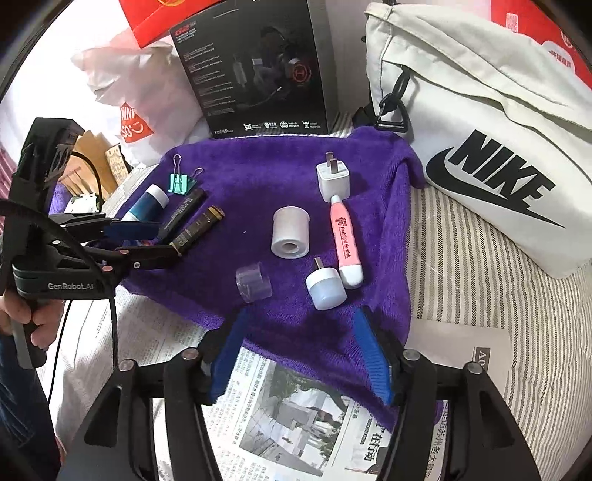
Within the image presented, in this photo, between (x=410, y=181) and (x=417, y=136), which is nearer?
(x=417, y=136)

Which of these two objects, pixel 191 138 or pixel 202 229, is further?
pixel 191 138

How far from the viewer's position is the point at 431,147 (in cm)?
16.2

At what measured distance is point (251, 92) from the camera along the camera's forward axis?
25.9 cm

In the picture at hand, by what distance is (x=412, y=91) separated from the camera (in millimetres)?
138

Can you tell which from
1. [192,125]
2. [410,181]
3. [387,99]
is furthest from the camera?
[192,125]

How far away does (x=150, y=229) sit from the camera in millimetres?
193

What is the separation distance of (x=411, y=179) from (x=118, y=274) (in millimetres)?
258

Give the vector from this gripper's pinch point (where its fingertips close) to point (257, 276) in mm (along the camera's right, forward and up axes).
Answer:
(-30, 21, 21)

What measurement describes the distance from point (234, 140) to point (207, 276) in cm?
17.8

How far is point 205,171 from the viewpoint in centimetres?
28.5

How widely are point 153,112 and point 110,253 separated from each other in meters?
0.276

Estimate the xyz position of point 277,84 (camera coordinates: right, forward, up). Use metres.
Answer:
(-0.032, 0.241, 0.223)

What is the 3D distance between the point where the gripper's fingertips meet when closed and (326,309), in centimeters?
3.0

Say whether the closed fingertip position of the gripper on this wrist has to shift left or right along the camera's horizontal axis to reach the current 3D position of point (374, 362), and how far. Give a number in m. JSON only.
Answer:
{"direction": "right", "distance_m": 0.028}

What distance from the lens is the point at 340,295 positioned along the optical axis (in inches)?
5.60

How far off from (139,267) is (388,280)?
0.172m

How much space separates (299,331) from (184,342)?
99 mm

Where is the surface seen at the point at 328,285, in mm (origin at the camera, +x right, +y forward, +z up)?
(17, 142, -21)

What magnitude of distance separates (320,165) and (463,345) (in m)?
0.193

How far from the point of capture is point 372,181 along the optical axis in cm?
20.9

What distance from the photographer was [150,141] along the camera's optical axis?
11.60 inches

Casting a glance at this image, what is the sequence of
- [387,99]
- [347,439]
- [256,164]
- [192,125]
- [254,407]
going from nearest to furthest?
[347,439] → [254,407] → [387,99] → [256,164] → [192,125]

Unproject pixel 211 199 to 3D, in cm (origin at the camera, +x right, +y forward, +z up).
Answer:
(-10.4, 24.5, 6.2)

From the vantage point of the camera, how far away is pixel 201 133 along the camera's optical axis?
343mm

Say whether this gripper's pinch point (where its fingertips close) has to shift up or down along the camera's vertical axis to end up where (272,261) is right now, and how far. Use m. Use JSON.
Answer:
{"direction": "up", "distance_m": 0.030}
